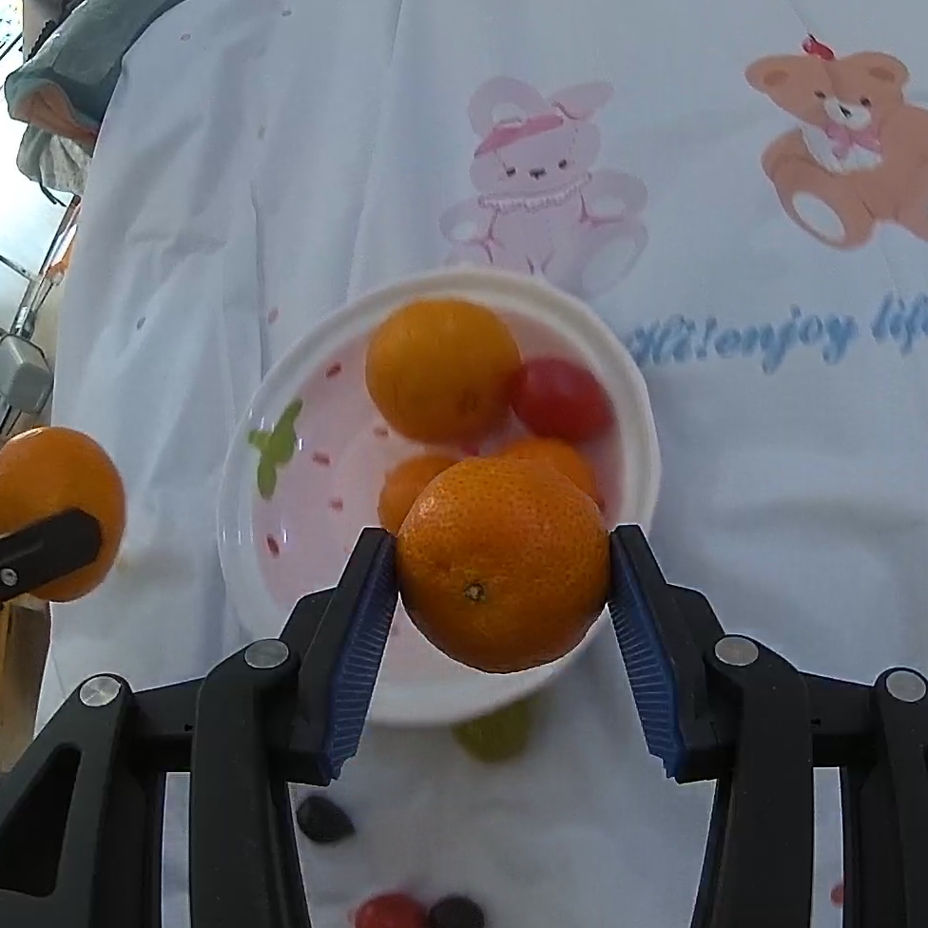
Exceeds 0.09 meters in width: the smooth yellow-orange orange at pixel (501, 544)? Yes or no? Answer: no
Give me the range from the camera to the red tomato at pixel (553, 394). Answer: 0.218 meters
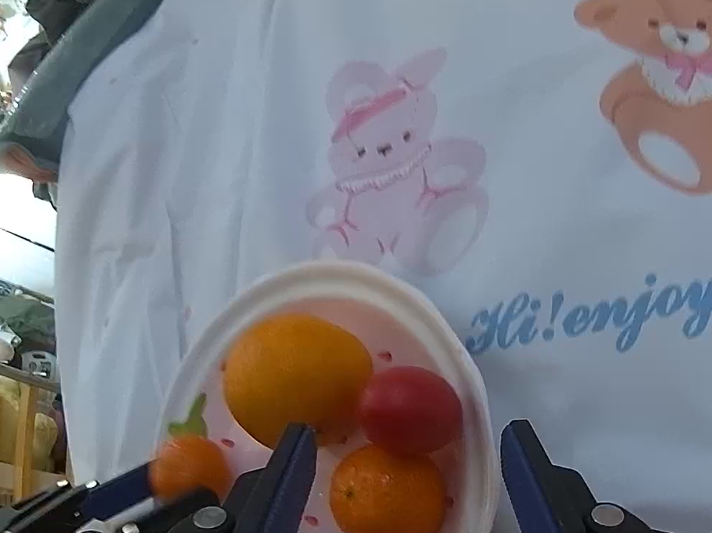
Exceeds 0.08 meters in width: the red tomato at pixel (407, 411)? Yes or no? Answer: no
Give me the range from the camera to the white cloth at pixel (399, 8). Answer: 0.252 meters
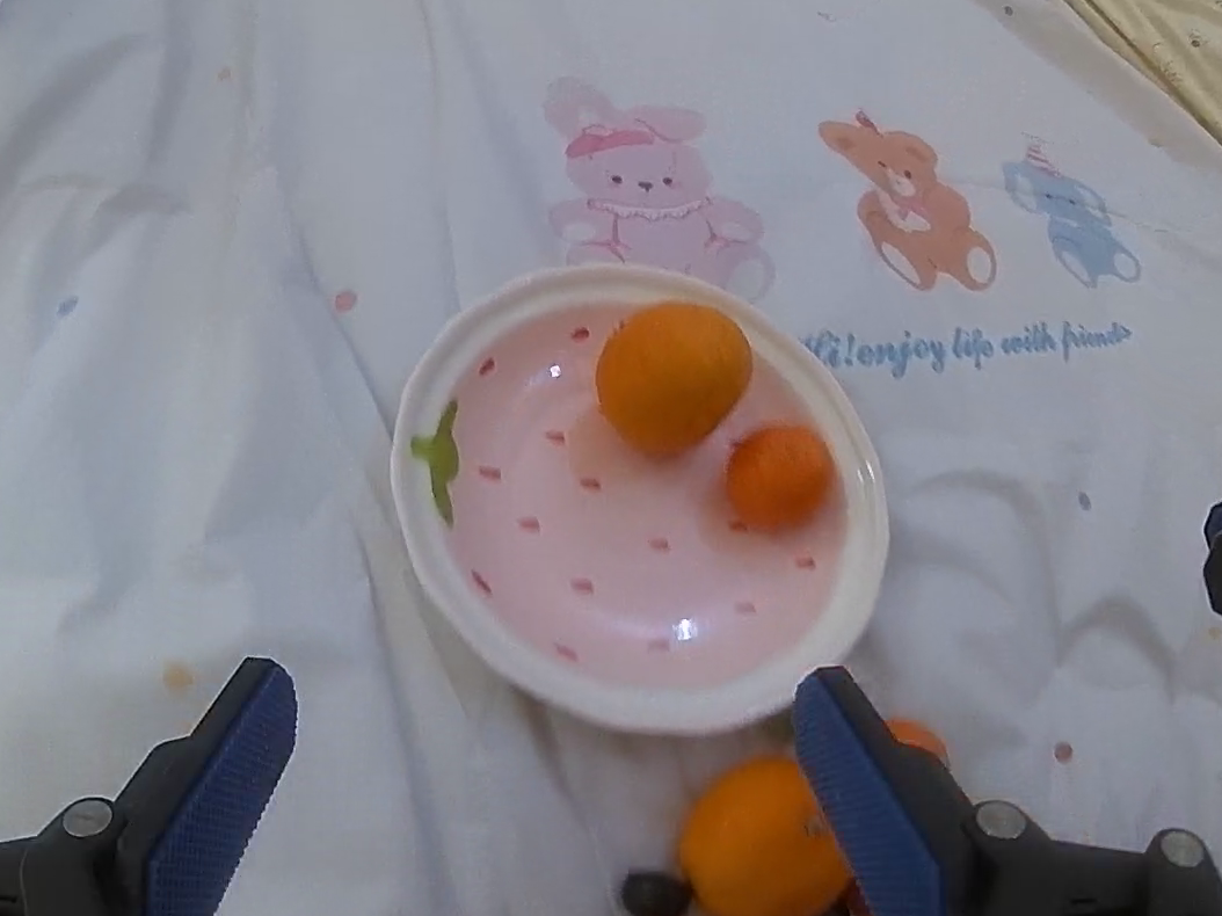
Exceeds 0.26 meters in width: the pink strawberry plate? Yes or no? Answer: no
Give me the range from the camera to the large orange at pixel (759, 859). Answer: 0.195 meters
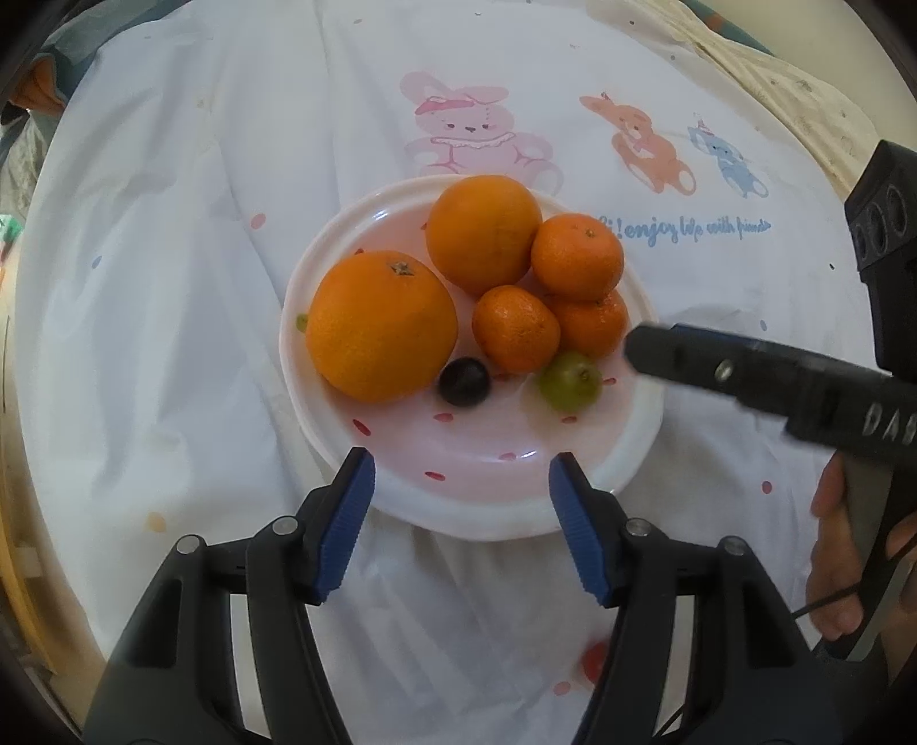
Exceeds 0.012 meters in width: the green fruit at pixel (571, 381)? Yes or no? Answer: yes
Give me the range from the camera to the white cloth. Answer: 0.173 meters
